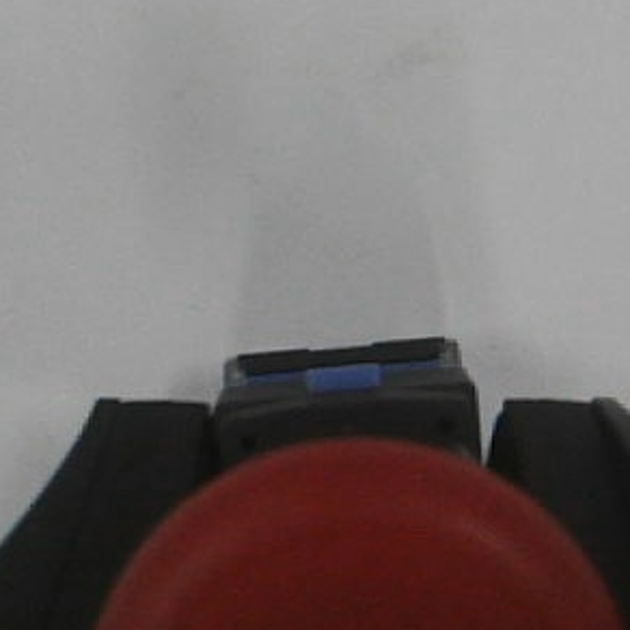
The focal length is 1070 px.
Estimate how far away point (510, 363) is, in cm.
15.2
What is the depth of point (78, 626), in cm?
8.1
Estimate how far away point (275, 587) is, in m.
0.077
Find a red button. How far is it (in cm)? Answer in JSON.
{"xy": [350, 592], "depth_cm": 7.7}
